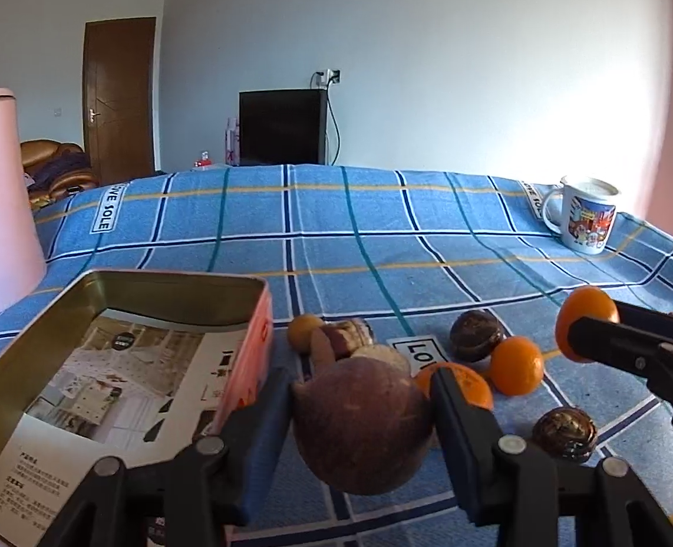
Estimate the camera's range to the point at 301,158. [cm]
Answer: approx. 172.5 cm
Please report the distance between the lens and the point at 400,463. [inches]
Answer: approx. 3.8 in
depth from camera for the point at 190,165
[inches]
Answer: approx. 126.4 in
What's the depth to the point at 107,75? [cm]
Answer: approx. 301.9 cm
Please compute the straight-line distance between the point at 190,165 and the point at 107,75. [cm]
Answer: approx. 170.8 cm
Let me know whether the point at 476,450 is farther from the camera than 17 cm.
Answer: no
